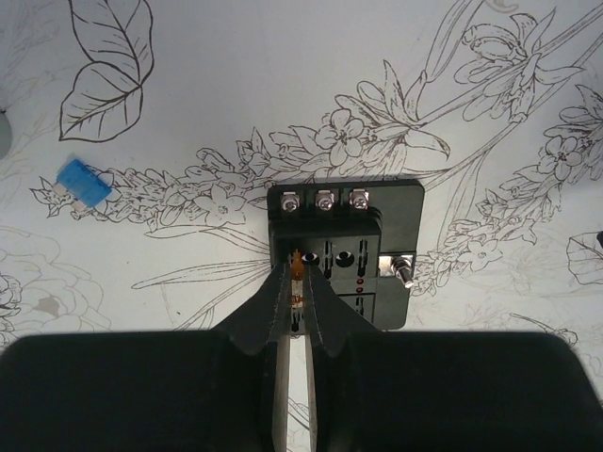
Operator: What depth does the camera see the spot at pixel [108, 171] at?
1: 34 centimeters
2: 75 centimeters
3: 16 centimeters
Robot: 3
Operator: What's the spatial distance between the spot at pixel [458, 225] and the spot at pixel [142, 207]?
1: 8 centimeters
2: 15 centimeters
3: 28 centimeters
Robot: 2
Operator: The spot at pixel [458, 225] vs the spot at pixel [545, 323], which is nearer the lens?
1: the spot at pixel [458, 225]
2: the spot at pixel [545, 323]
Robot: 1
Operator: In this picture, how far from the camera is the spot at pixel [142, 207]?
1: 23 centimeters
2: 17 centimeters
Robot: 2
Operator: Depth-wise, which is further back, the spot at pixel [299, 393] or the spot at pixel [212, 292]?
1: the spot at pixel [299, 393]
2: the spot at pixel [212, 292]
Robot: 2
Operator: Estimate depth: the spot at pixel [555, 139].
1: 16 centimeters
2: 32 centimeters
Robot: 1
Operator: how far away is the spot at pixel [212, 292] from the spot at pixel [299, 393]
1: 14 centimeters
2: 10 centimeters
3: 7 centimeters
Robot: 2
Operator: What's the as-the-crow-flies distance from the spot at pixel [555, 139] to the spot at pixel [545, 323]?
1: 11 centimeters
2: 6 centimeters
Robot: 1
